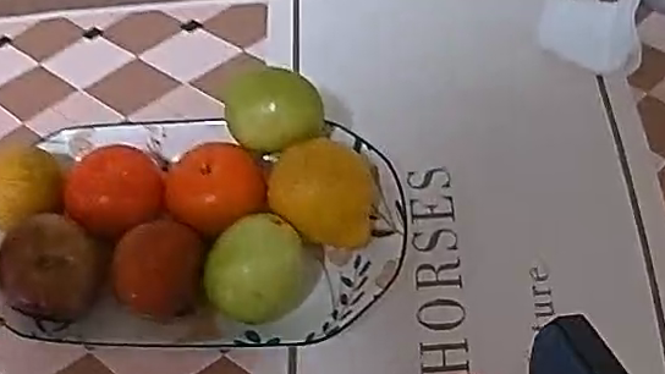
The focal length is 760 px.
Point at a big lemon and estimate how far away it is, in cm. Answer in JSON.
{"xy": [318, 188], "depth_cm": 41.8}
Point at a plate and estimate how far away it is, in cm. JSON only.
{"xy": [345, 281], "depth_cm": 43.5}
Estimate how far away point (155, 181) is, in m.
0.455
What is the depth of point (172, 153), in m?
0.499
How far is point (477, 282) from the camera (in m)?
0.433
